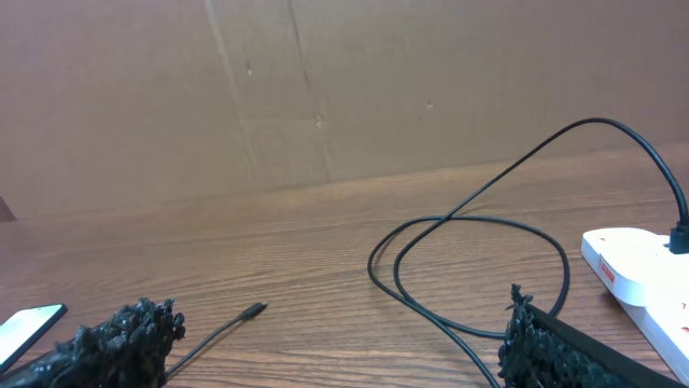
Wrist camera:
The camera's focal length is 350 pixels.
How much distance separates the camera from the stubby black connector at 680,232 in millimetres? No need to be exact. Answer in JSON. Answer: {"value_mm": 269}
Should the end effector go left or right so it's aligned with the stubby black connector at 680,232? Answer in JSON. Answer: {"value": "right"}
